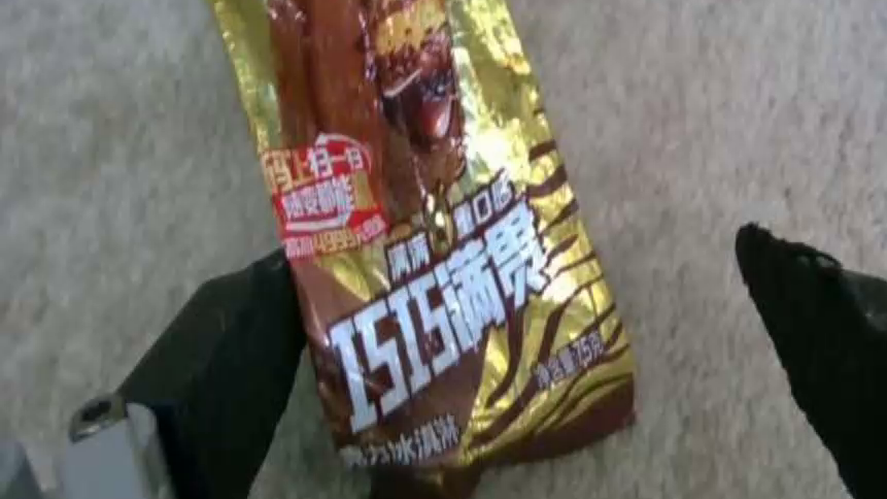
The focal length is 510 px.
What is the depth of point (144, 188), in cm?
10.9
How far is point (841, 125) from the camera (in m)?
0.157
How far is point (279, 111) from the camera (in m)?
0.107
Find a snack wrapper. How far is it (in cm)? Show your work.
Position in the image: (413, 181)
Edge pixels: (274, 207), (549, 126)
Apparent size = √((549 - 274)² + (207 - 126)²) = 287 px
Physical size ≈ 6.2 cm
Depth = focal length · physical size / apparent size = 510 · 6.2 / 287 = 11.0 cm
